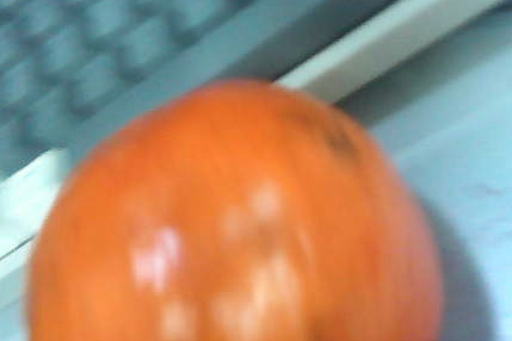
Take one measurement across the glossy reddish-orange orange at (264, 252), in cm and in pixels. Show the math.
Real size ≈ 7.3 cm
Opposite edges: (32, 252), (437, 252)
Size in the image = 437 - 32 = 405 px
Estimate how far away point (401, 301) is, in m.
0.087
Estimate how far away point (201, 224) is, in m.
0.079
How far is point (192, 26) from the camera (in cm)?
14.3
